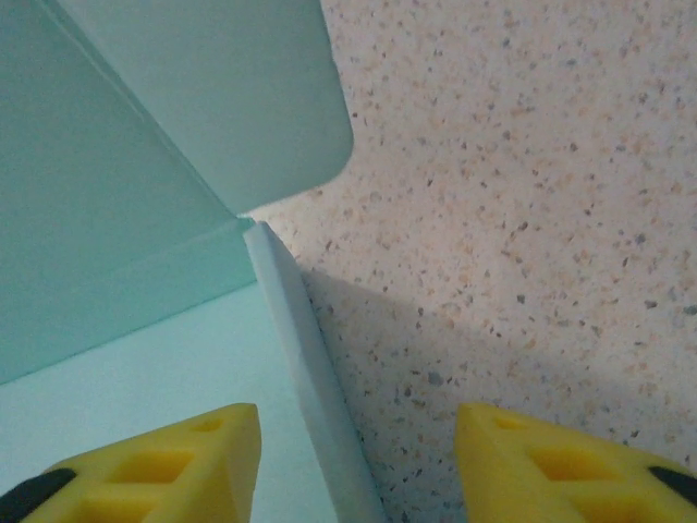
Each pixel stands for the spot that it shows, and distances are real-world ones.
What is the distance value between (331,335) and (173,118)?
9.3 cm

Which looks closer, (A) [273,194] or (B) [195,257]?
(A) [273,194]

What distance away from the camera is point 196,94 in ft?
0.22

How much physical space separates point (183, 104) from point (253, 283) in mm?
92

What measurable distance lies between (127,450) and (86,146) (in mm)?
51

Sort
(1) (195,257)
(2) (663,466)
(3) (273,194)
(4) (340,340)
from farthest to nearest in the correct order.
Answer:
(4) (340,340)
(1) (195,257)
(3) (273,194)
(2) (663,466)

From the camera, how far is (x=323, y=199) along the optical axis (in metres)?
0.16

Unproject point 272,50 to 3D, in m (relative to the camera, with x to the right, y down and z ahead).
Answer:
(-0.012, -0.032, 0.064)

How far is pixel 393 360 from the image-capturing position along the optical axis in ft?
0.46

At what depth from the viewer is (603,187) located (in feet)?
0.49

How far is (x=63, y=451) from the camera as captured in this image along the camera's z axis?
0.480 feet

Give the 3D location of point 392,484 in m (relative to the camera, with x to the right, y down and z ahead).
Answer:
(0.013, 0.068, 0.132)

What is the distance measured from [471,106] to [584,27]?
5.6 centimetres

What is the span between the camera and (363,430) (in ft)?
0.45

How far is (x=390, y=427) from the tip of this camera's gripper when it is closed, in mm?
48

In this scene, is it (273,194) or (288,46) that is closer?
(288,46)

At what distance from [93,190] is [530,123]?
14.5 centimetres

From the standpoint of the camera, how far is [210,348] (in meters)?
0.15

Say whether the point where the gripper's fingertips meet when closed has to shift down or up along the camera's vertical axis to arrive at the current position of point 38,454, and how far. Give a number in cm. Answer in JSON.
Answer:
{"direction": "down", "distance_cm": 3.1}

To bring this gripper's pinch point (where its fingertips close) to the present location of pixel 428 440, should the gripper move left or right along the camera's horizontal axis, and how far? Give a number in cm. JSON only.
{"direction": "right", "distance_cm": 2.3}

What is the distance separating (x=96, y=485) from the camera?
0.06 metres

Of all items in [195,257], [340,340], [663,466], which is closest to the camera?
[663,466]

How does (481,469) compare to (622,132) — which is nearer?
(481,469)

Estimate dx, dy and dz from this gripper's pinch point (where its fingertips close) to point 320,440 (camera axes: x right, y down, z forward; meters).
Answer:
(-0.008, 0.005, 0.002)

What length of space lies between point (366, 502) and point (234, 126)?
0.09 metres

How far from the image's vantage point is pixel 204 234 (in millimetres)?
107

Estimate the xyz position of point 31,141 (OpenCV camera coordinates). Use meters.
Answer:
(-0.051, -0.020, 0.067)
